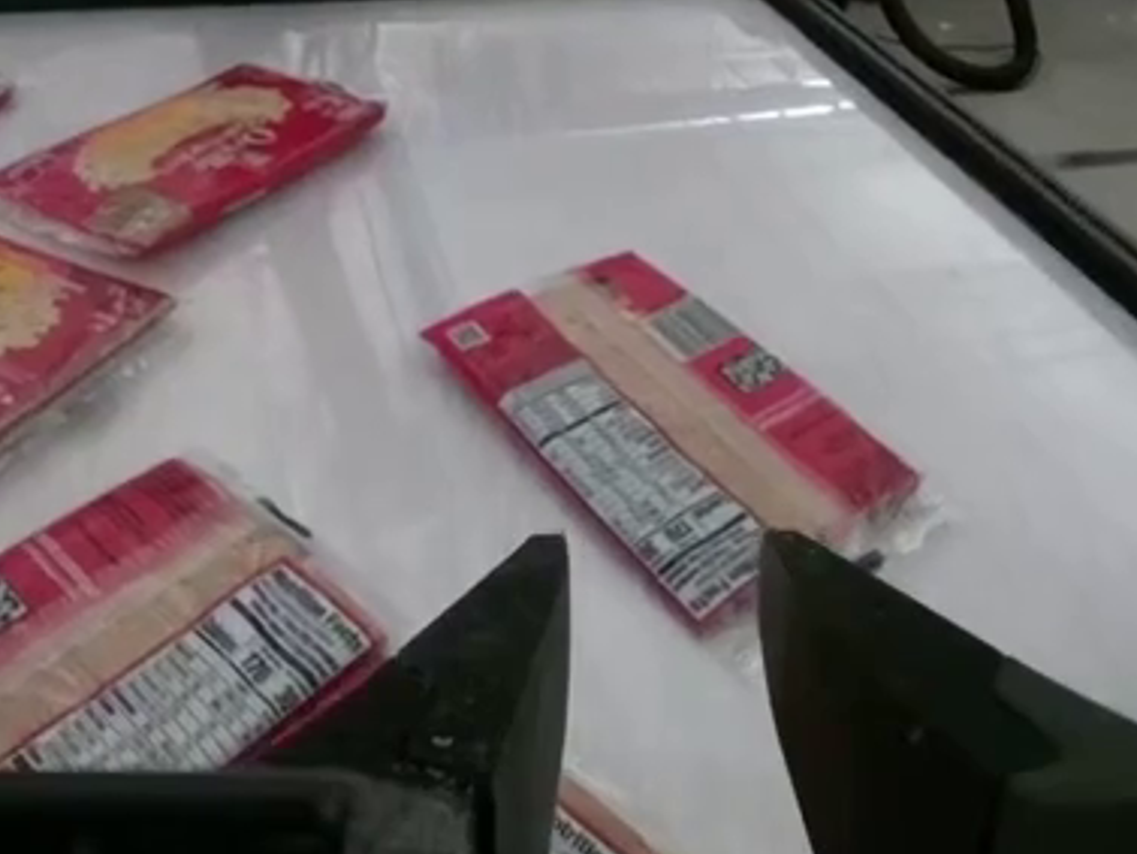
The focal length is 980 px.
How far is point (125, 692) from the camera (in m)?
0.246
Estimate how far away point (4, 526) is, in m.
0.295
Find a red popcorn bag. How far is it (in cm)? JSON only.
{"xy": [134, 185], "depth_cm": 42.0}
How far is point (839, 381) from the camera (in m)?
0.377
